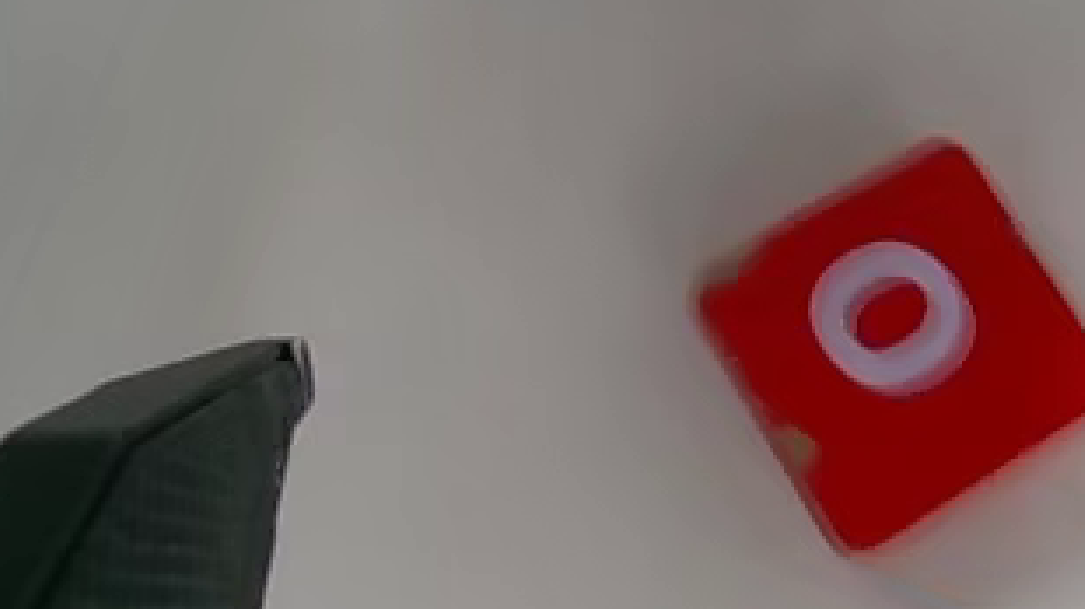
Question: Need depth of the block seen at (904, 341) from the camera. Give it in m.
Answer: The camera is 0.14 m from the block seen at (904, 341).

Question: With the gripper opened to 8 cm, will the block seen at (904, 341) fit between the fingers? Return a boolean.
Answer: True

